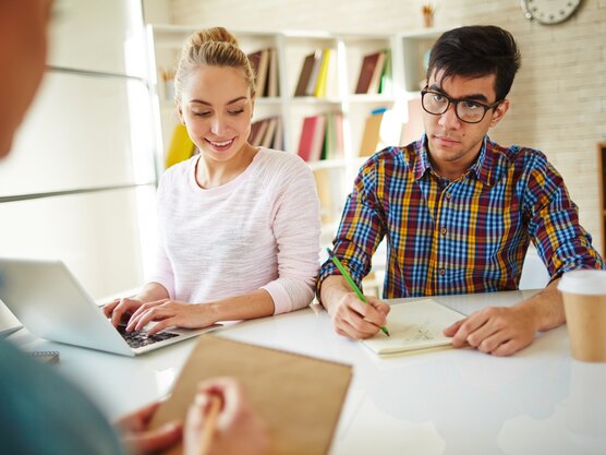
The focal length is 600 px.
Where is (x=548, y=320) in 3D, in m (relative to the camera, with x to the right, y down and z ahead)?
(0.51, 0.19, 1.25)

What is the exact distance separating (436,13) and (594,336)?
12.8 ft

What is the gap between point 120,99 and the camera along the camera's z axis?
4293mm

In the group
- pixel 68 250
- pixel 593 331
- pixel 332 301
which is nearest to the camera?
pixel 593 331

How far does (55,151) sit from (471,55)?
2.99 meters

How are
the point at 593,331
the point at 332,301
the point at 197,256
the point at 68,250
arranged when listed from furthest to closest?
the point at 68,250 > the point at 197,256 > the point at 332,301 > the point at 593,331

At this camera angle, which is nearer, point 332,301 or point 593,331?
point 593,331

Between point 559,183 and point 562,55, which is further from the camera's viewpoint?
point 562,55

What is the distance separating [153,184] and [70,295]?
312 cm

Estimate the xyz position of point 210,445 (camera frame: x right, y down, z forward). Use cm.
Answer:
(-7, 17, 47)

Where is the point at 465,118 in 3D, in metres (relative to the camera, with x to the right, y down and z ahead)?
(0.45, -0.30, 1.66)

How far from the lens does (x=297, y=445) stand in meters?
0.60

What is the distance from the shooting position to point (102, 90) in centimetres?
415

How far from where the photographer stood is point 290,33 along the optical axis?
3.92 metres

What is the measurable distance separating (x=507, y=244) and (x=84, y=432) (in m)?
1.54

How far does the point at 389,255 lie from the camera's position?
186cm

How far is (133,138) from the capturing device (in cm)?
440

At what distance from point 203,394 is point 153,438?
3.5 inches

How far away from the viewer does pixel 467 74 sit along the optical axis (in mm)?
1641

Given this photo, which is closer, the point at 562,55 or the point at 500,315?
the point at 500,315

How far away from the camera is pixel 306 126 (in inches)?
162

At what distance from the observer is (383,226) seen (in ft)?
6.05

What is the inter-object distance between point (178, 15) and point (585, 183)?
145 inches
